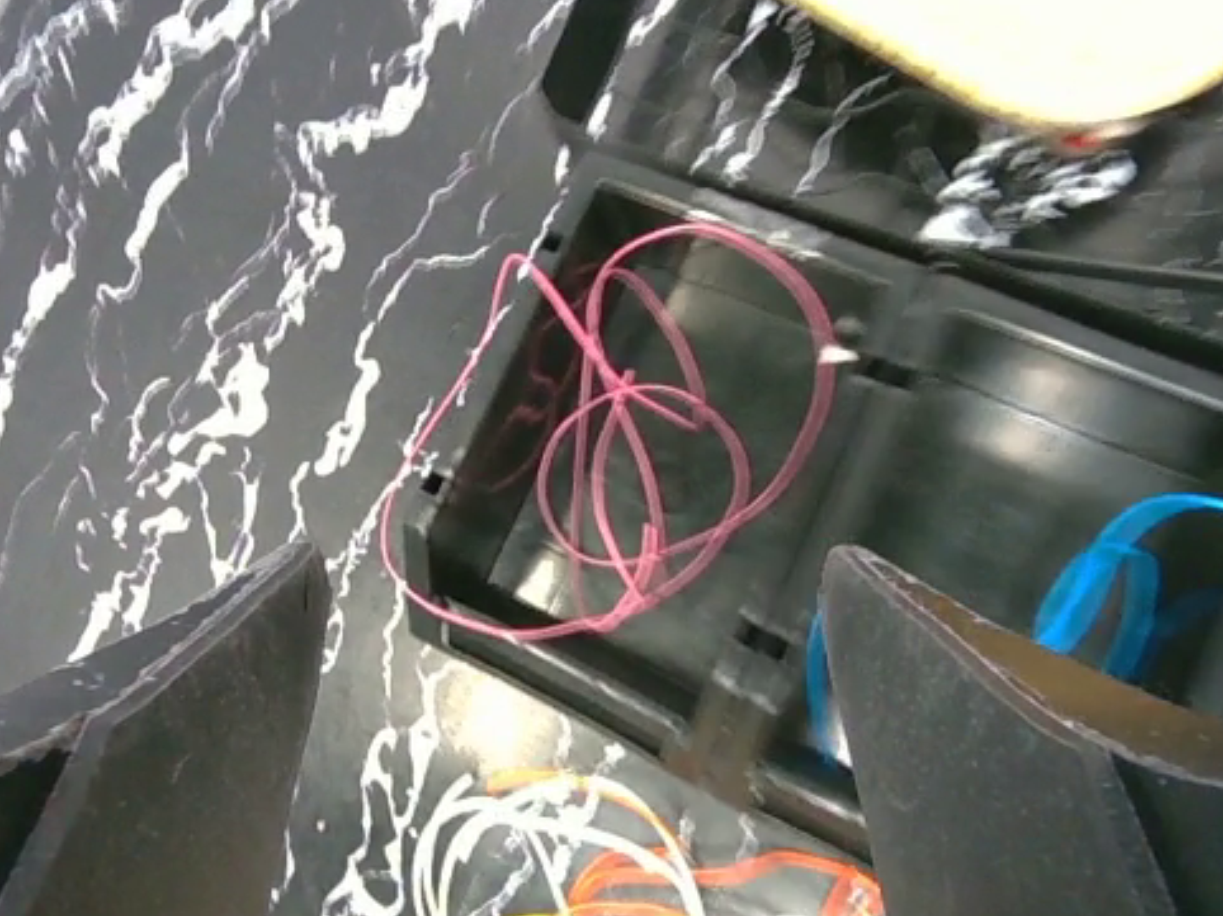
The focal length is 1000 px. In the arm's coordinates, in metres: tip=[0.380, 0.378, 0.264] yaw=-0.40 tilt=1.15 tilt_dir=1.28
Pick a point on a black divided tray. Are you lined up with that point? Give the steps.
Black divided tray: pixel (998, 425)
Spot straight below the gripper: (730, 652)
Error right in the picture: about 0.100 m
Error up in the picture: about 0.078 m
Picture right, in the arm's axes = (cos(yaw), sin(yaw)) = (cos(-0.40), sin(-0.40)) = (0.921, -0.389)
Picture up, in the arm's axes = (-sin(yaw), cos(yaw)) = (0.389, 0.921)
Move = error right * picture right + error up * picture up = 0.100 * (0.921, -0.389) + 0.078 * (0.389, 0.921) = (0.122, 0.033) m
Goal = tip + move = (0.380, 0.378) + (0.122, 0.033) = (0.502, 0.411) m
Distance to move = sqrt(0.122^2 + 0.033^2) = 0.126 m
Lined up (within 0.02 m)? 0.126 >= 0.02, so no
